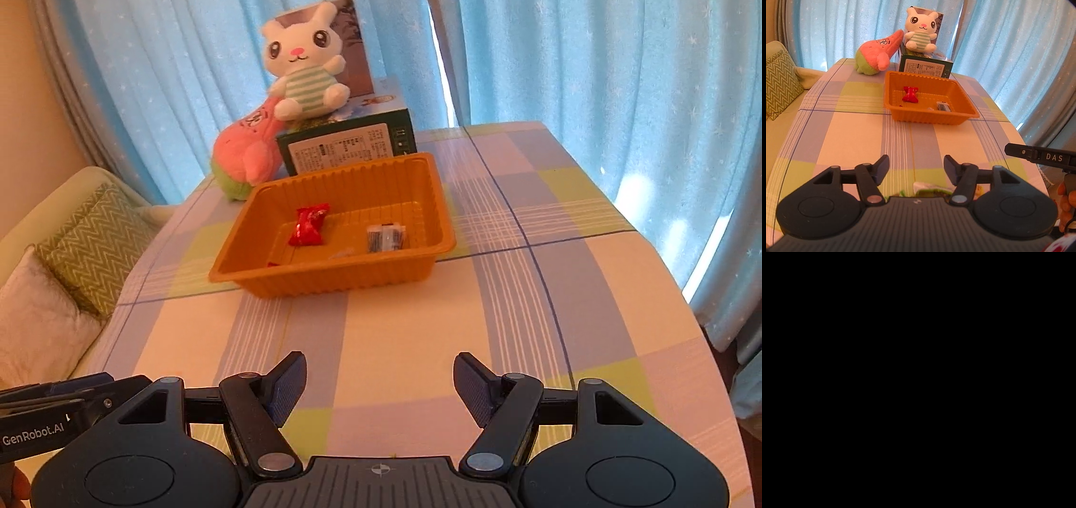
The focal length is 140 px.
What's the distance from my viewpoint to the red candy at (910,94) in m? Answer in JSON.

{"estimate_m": 0.46}

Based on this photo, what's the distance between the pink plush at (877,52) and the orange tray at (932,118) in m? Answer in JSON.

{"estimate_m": 0.35}

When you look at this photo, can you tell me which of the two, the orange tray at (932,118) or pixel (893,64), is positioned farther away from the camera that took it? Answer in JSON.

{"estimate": "pixel (893,64)"}

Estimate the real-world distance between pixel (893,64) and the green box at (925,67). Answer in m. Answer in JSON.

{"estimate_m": 0.26}

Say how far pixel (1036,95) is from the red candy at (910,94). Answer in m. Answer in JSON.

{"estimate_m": 0.96}

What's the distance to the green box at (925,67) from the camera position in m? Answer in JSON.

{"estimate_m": 0.51}

